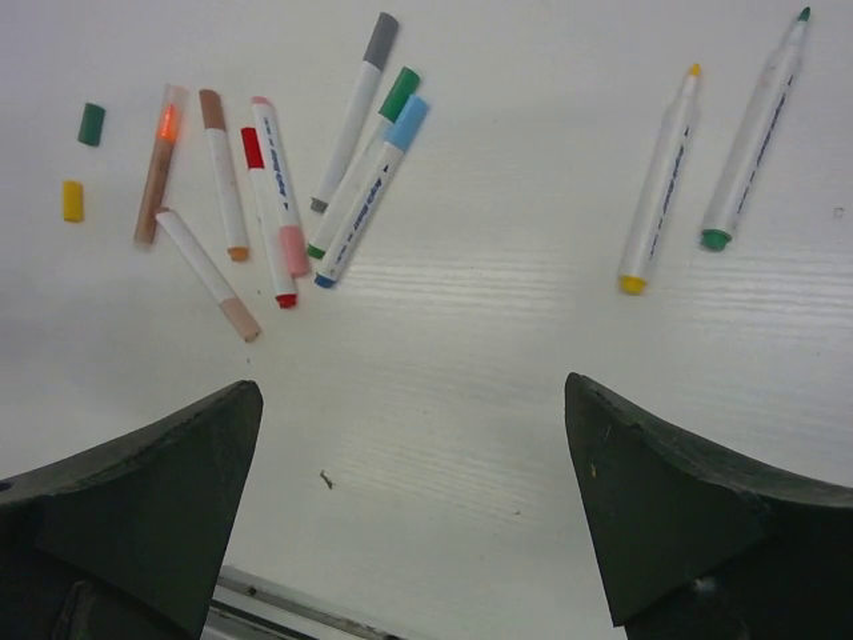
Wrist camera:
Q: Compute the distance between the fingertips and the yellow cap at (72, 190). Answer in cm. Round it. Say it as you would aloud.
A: Thirty-nine centimetres.
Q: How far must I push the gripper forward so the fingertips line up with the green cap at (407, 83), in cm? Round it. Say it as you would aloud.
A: Twenty-two centimetres.
